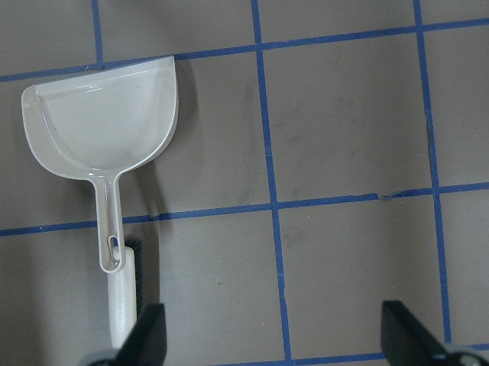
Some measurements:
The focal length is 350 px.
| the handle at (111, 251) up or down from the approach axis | down |
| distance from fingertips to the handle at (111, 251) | 14.0 inches |
